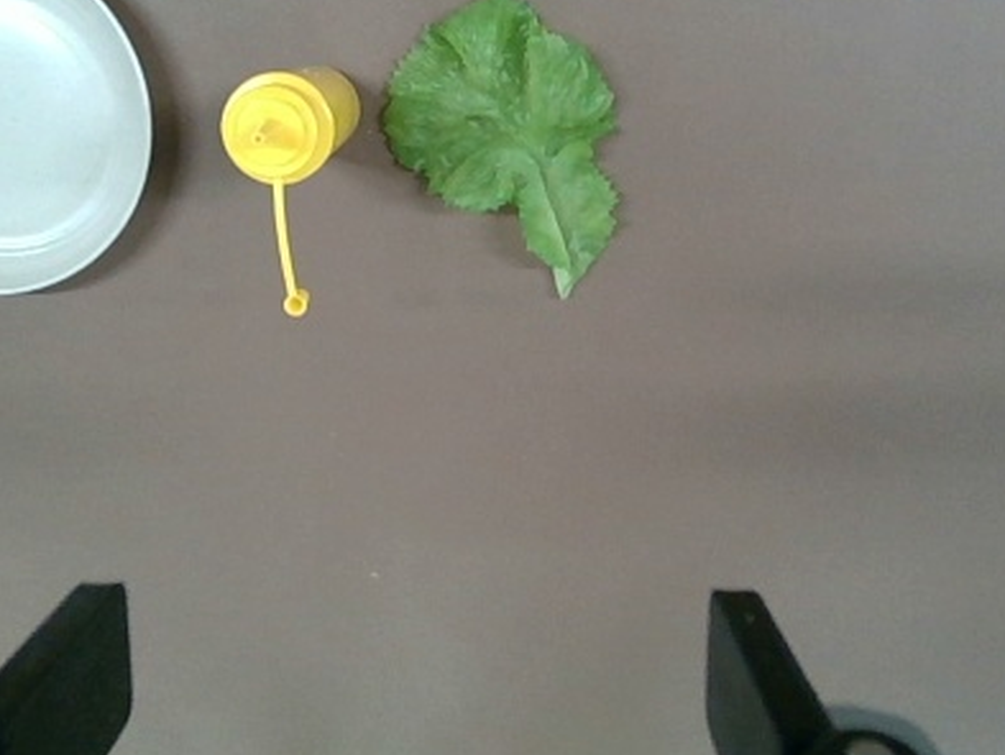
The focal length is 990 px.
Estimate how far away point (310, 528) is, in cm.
61.2
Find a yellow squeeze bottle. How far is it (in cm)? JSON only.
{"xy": [285, 121], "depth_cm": 40.7}
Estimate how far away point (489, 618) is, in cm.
62.4
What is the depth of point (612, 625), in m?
0.623
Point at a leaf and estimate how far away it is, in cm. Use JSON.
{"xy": [499, 108], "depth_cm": 54.3}
